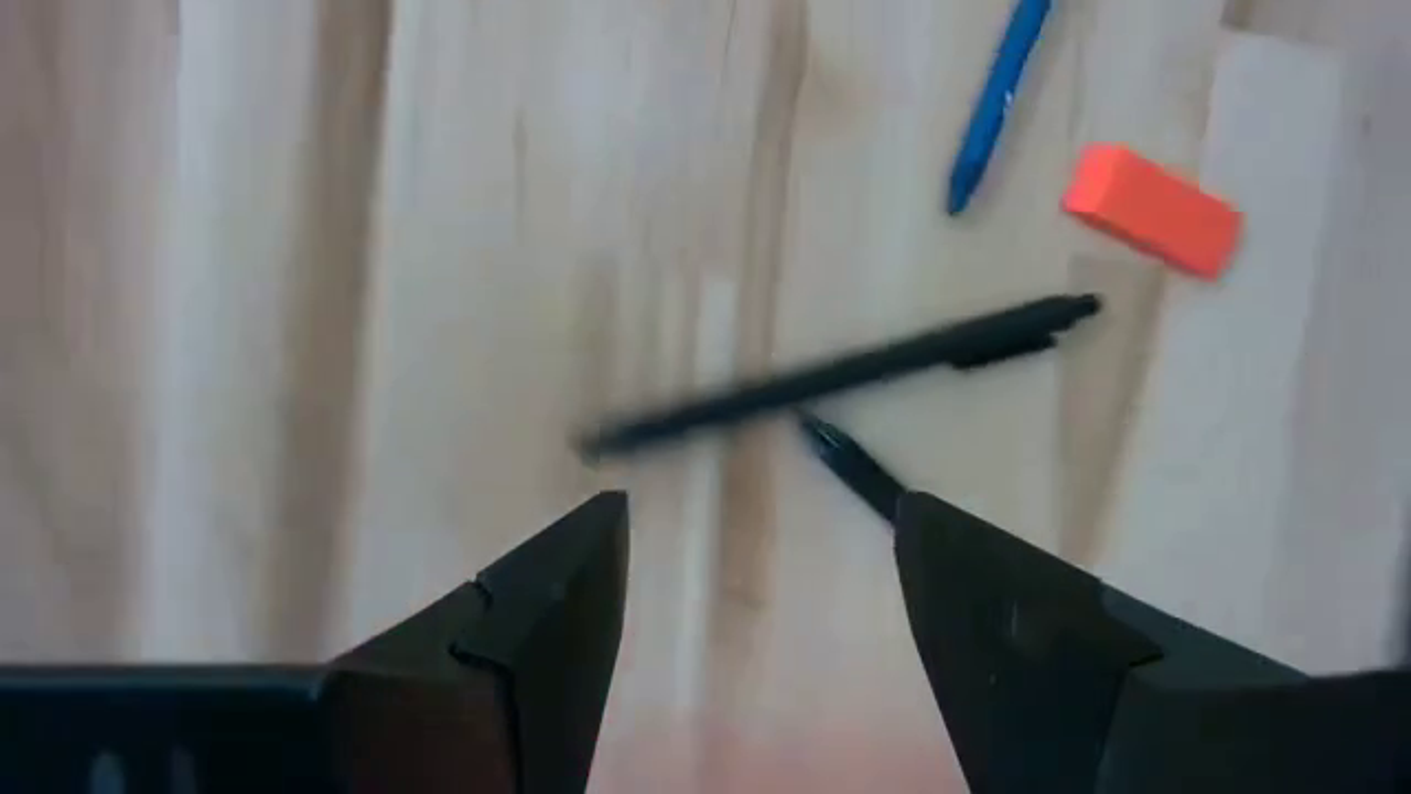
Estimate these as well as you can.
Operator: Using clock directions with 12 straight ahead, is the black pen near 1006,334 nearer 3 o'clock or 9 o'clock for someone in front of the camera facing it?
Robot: 9 o'clock
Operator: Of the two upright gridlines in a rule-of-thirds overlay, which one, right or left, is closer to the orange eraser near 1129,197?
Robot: Right
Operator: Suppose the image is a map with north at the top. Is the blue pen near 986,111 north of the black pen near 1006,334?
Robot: Yes
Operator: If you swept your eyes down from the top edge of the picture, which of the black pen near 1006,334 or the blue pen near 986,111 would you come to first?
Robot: The blue pen
